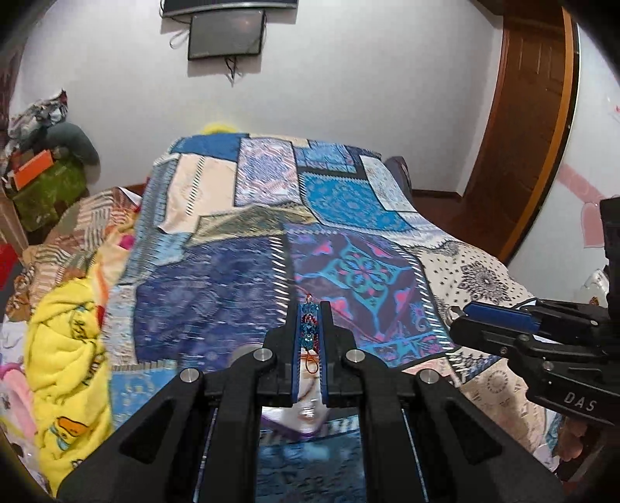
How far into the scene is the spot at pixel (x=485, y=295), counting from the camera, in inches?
about 11.0 in
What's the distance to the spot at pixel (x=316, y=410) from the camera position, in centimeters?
about 15.9 cm
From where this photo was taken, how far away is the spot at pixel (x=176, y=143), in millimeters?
about 583 mm
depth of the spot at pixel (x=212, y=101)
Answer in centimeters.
about 107.0 cm
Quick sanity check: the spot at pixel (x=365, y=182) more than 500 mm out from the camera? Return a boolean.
true
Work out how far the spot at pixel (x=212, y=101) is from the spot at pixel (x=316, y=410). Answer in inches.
about 56.8 in
